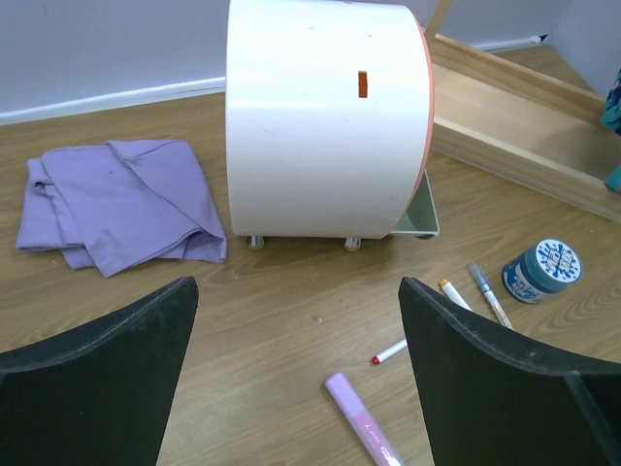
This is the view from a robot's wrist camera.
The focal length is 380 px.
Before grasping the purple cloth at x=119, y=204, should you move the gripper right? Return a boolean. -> false
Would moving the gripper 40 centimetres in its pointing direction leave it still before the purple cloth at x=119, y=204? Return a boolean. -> false
